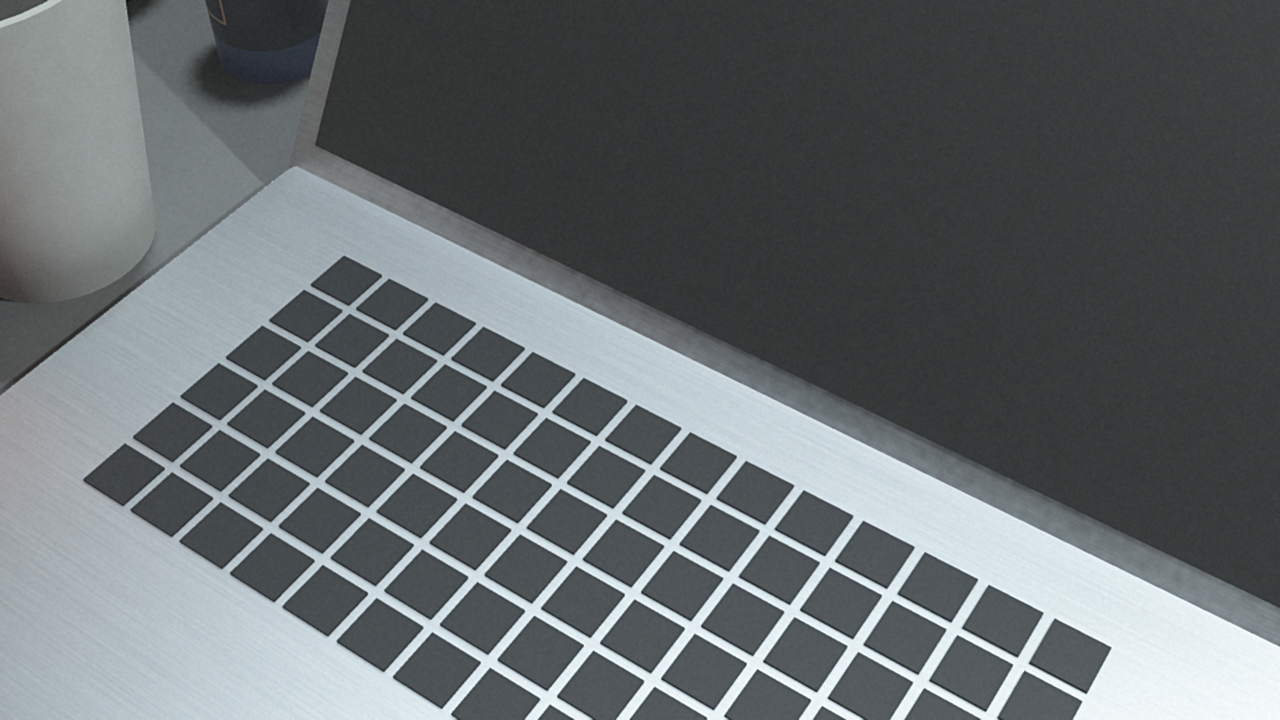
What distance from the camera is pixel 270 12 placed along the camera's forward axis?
22.03 inches

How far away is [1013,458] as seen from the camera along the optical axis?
42.8 cm

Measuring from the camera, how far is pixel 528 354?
47.2 centimetres

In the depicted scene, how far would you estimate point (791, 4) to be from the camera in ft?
1.437

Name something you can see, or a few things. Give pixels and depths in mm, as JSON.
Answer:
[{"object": "laptop", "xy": [691, 381], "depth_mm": 465}]

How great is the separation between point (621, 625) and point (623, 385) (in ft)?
0.279

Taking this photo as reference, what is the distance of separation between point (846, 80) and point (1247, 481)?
15.2 cm

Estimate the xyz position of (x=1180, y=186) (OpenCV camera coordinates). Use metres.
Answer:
(0.138, -0.044, 0.396)

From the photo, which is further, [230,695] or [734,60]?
[734,60]

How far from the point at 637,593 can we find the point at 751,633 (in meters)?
0.033

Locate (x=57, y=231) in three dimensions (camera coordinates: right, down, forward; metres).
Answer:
(-0.181, -0.040, 0.480)

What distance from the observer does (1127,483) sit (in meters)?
0.414

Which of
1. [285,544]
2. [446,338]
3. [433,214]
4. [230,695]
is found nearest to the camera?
[230,695]

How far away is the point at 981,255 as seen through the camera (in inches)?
16.66

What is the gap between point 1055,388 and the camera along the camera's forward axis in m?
0.419

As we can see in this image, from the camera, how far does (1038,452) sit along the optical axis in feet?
1.392

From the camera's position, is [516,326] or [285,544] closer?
[285,544]

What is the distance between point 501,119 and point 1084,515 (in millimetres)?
214
